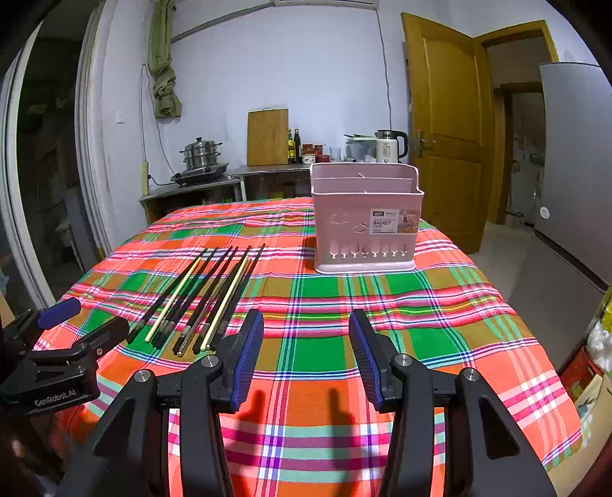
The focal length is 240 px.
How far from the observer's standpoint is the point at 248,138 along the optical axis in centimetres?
158.2

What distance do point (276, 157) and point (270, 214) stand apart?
1252 millimetres

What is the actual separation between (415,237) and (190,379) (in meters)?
0.303

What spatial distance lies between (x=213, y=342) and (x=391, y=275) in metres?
0.233

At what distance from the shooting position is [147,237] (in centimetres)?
49.0

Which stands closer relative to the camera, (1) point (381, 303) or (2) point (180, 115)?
(1) point (381, 303)

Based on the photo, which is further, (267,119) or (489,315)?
(267,119)

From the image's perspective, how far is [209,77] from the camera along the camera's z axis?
1340mm

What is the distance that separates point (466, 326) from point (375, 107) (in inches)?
72.39

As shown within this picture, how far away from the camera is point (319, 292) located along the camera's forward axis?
28.2 centimetres

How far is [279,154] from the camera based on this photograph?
1.598 metres

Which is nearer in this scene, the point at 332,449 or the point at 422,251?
the point at 332,449

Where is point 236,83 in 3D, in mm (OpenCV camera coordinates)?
(-514, -1322, 1392)

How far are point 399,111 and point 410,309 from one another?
1.881 m

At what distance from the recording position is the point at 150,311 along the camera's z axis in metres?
0.255

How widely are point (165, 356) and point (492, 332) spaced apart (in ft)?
1.117

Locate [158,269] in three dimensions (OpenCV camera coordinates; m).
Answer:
(-0.246, 0.022, 0.347)

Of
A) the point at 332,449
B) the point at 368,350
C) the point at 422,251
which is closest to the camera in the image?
the point at 368,350

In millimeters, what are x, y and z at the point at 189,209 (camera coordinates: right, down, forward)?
(-380, -157, 712)

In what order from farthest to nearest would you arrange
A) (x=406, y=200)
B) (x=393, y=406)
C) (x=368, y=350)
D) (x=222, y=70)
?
(x=222, y=70) > (x=406, y=200) > (x=368, y=350) > (x=393, y=406)

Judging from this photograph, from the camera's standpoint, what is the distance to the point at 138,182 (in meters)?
1.222

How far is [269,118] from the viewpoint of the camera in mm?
1508

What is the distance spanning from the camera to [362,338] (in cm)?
9.3
